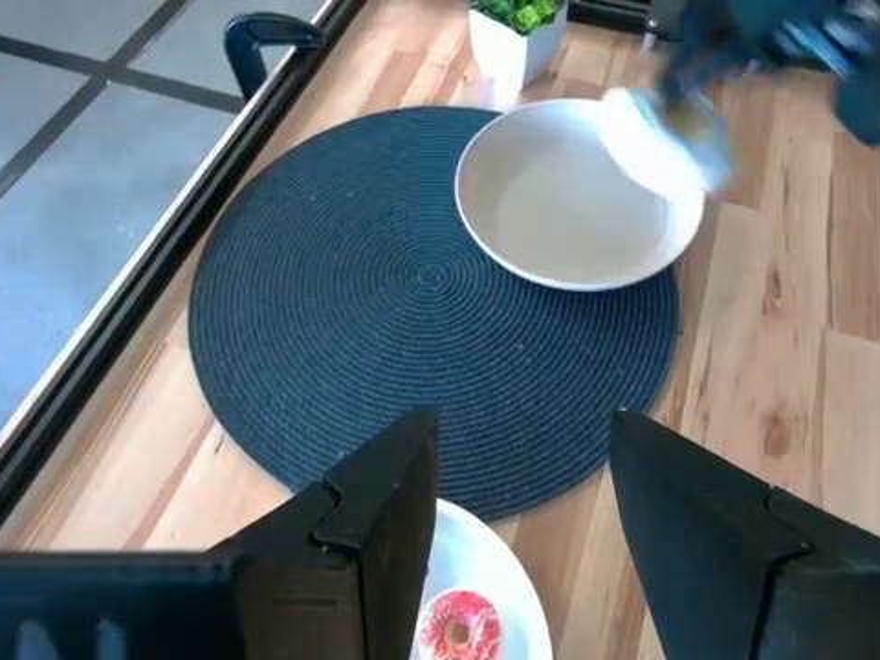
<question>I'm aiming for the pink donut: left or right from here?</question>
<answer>Left, as far as I can tell.</answer>
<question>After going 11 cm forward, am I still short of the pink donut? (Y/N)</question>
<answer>Y</answer>
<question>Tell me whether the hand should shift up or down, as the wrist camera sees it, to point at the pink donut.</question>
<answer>The gripper should go down.</answer>
